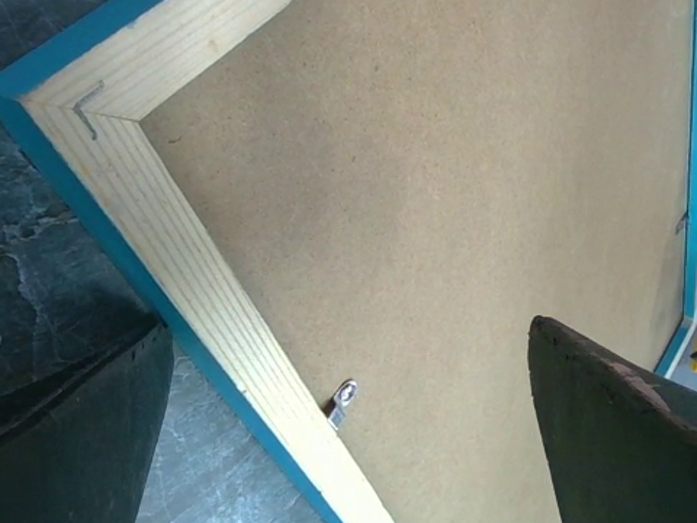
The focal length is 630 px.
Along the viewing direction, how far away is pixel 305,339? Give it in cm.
18.1 cm
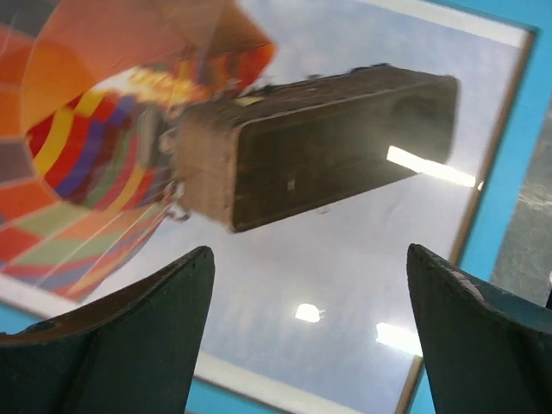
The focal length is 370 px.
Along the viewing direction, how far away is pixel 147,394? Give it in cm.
9.0 cm
